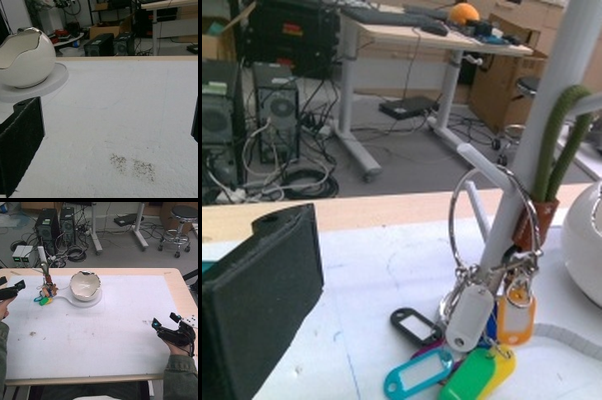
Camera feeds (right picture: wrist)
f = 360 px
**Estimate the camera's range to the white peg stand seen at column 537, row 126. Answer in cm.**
About 18.4 centimeters from the camera.

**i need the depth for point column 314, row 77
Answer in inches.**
I'd say 101.8 inches.

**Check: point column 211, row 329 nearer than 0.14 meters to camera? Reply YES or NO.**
YES

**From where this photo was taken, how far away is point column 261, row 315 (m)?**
The depth is 0.071 meters.

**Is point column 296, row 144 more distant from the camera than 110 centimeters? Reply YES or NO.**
YES

